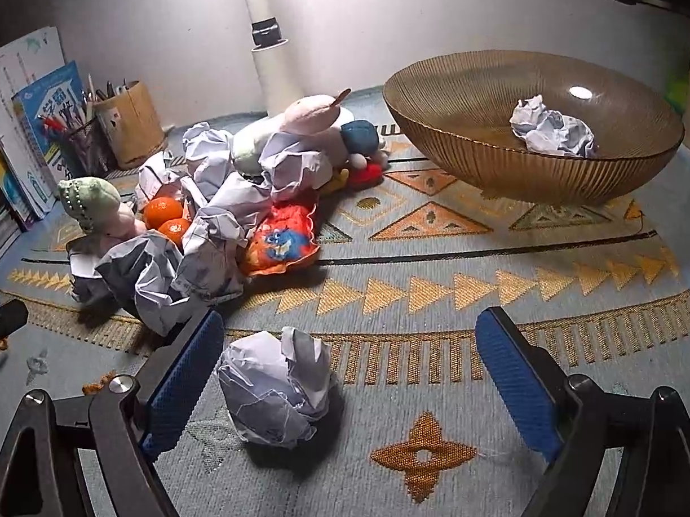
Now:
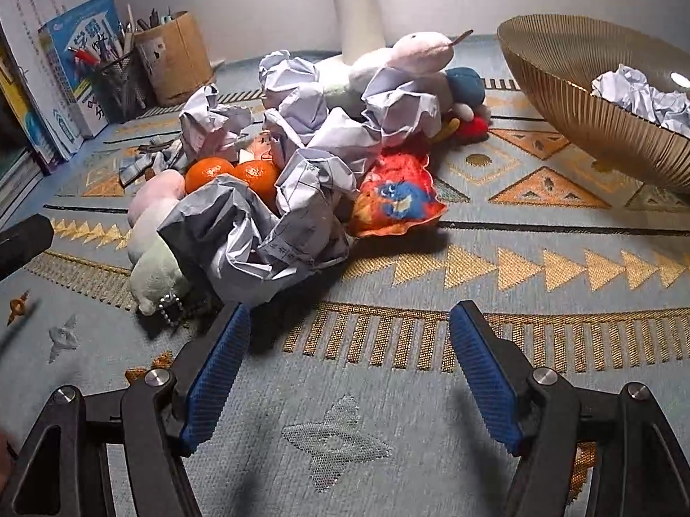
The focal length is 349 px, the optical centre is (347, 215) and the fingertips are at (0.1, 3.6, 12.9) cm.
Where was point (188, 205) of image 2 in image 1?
[115, 251]
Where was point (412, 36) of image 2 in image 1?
[297, 102]
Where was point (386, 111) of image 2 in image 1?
[274, 171]
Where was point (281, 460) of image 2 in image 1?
[183, 448]
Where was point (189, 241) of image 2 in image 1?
[120, 278]
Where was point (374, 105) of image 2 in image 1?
[266, 166]
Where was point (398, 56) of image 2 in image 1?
[285, 122]
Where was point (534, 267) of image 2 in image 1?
[400, 293]
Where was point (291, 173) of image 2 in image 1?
[190, 227]
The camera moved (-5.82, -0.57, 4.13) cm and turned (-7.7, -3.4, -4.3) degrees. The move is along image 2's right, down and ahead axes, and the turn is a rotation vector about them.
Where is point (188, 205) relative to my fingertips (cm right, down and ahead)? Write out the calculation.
Same point in image 1: (115, 251)
Lens distortion: too large to triangulate
Estimated depth ≈ 14.9 cm
Right of the camera ≈ -7.4 cm
Down from the camera ≈ -0.5 cm
From the fingertips = (right, down, depth) − fingertips = (-7.4, -0.5, 14.9) − (0.1, 3.6, 12.9) = (-7.5, -4.1, 2.0) cm
Would the fingertips close on that exact spot? no
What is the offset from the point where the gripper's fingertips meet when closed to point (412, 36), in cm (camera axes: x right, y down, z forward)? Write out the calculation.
Same point in image 1: (297, 102)
Lens distortion: too large to triangulate
Estimated depth ≈ 20.6 cm
Right of the camera ≈ 4.3 cm
Down from the camera ≈ -11.8 cm
From the fingertips = (right, down, depth) − fingertips = (4.3, -11.8, 20.6) − (0.1, 3.6, 12.9) = (4.2, -15.4, 7.7) cm
Would the fingertips close on that exact spot? no
